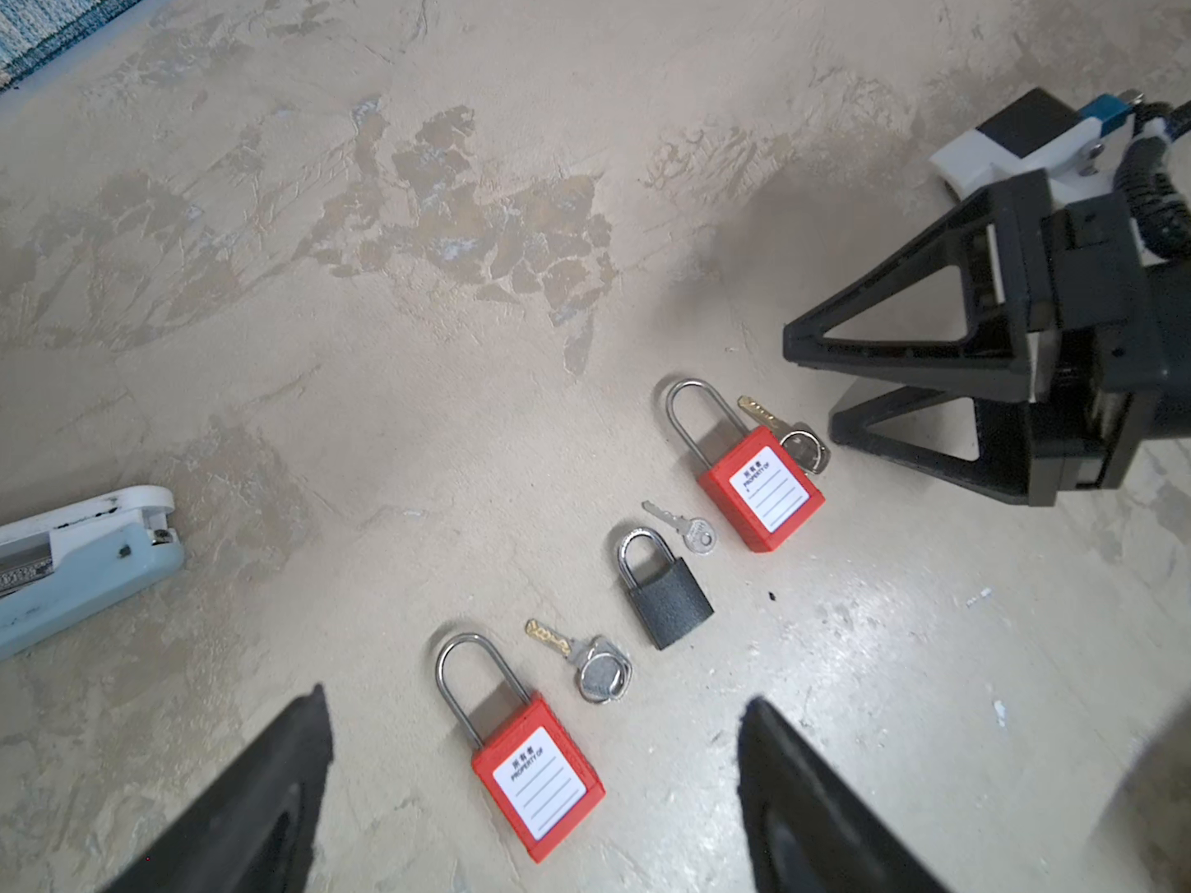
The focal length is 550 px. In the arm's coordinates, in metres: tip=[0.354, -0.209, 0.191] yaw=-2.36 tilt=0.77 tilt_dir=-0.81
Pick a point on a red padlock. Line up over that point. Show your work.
Red padlock: at (534, 770)
Where the gripper would land: (521, 651)
Offset right in the image ~ 0.006 m
Offset up in the image ~ -0.042 m
Image right, in the arm's axes = (cos(yaw), sin(yaw)) = (cos(-2.36), sin(-2.36)) = (-0.710, -0.704)
Image up, in the arm's axes = (-sin(yaw), cos(yaw)) = (0.704, -0.710)
Move = offset right * image right + offset up * image up = 0.006 * (-0.710, -0.704) + (-0.042) * (0.704, -0.710) = (-0.034, 0.026) m
Goal = tip + move = (0.354, -0.209) + (-0.034, 0.026) = (0.320, -0.183) m
Distance to move = sqrt((-0.034)**2 + 0.026**2) = 0.043 m
Lined up to begin with (within 0.02 m)? 0.043 >= 0.02, so no
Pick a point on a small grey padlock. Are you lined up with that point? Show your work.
Small grey padlock: at (671, 603)
Where the gripper would land: (521, 651)
Offset right in the image ~ 0.070 m
Offset up in the image ~ 0.019 m
Image right, in the arm's axes = (cos(yaw), sin(yaw)) = (cos(-2.36), sin(-2.36)) = (-0.710, -0.704)
Image up, in the arm's axes = (-sin(yaw), cos(yaw)) = (0.704, -0.710)
Move = offset right * image right + offset up * image up = 0.070 * (-0.710, -0.704) + 0.019 * (0.704, -0.710) = (-0.036, -0.063) m
Goal = tip + move = (0.354, -0.209) + (-0.036, -0.063) = (0.318, -0.272) m
Distance to move = sqrt((-0.036)**2 + (-0.063)**2) = 0.073 m
Lined up (within 0.02 m)? 0.073 >= 0.02, so no
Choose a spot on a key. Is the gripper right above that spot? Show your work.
Key: at (698, 534)
Where the gripper would land: (521, 651)
Offset right in the image ~ 0.090 m
Offset up in the image ~ 0.051 m
Image right, in the arm's axes = (cos(yaw), sin(yaw)) = (cos(-2.36), sin(-2.36)) = (-0.710, -0.704)
Image up, in the arm's axes = (-sin(yaw), cos(yaw)) = (0.704, -0.710)
Move = offset right * image right + offset up * image up = 0.090 * (-0.710, -0.704) + 0.051 * (0.704, -0.710) = (-0.028, -0.100) m
Goal = tip + move = (0.354, -0.209) + (-0.028, -0.100) = (0.326, -0.309) m
Distance to move = sqrt((-0.028)**2 + (-0.100)**2) = 0.104 m
Lined up (within 0.02 m)? 0.104 >= 0.02, so no
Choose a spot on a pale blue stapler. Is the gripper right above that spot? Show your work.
Pale blue stapler: at (57, 565)
Where the gripper would land: (521, 651)
Offset right in the image ~ -0.197 m
Offset up in the image ~ 0.036 m
Image right, in the arm's axes = (cos(yaw), sin(yaw)) = (cos(-2.36), sin(-2.36)) = (-0.710, -0.704)
Image up, in the arm's axes = (-sin(yaw), cos(yaw)) = (0.704, -0.710)
Move = offset right * image right + offset up * image up = -0.197 * (-0.710, -0.704) + 0.036 * (0.704, -0.710) = (0.165, 0.113) m
Goal = tip + move = (0.354, -0.209) + (0.165, 0.113) = (0.519, -0.096) m
Distance to move = sqrt(0.165**2 + 0.113**2) = 0.200 m
Lined up (within 0.02 m)? 0.200 >= 0.02, so no
